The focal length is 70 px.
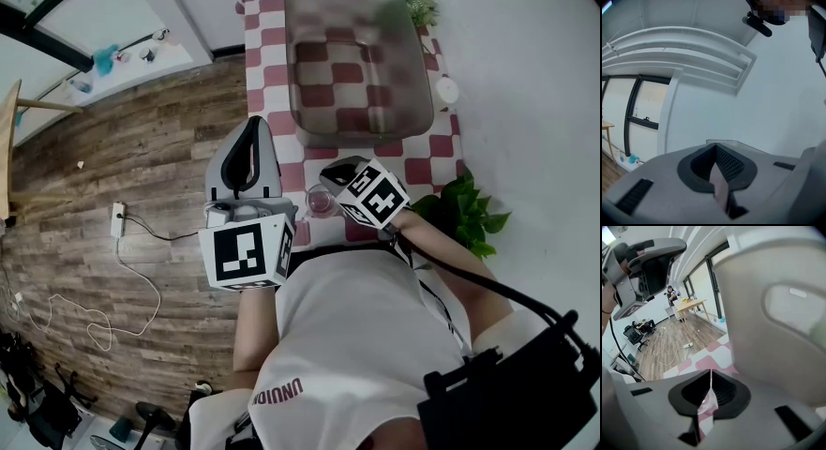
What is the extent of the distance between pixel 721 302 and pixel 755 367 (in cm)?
171.1

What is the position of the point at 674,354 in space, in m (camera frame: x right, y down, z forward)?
(-0.850, 0.358, 1.257)

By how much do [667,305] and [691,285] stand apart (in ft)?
6.046

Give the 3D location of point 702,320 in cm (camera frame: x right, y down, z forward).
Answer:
(-39.8, -58.2, 219.2)

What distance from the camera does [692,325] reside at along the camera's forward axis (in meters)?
2.101

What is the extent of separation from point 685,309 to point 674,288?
283.9cm

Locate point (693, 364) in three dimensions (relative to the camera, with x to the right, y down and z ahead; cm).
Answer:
(-7.9, 10.3, 23.6)

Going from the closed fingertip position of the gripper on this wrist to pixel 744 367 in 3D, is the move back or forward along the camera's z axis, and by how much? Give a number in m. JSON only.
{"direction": "forward", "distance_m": 0.037}

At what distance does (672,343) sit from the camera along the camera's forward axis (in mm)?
1557

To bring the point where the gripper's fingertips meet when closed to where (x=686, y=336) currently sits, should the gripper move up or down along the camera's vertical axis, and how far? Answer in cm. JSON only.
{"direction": "up", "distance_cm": 9.1}

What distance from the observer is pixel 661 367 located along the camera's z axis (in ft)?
3.360

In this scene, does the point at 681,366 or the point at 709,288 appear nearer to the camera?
the point at 681,366

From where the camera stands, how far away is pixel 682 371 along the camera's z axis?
0.716 ft

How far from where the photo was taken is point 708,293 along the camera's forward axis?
171.5cm

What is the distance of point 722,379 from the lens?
0.079 m

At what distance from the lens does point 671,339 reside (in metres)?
1.672

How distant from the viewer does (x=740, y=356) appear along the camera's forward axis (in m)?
0.139

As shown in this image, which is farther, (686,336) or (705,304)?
(705,304)

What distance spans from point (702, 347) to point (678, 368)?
3.504ft

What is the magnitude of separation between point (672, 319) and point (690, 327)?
1777mm

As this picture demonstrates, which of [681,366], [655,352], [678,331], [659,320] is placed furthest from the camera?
[659,320]

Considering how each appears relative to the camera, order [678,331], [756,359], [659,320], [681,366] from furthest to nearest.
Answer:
[659,320], [678,331], [681,366], [756,359]

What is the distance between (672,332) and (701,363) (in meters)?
2.248

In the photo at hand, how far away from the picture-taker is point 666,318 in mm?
3241

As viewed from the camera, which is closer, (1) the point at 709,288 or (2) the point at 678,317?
(1) the point at 709,288

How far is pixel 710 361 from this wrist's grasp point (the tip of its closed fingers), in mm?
129

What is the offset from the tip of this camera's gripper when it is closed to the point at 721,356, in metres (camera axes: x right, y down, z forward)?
(0.039, 0.017, 0.133)
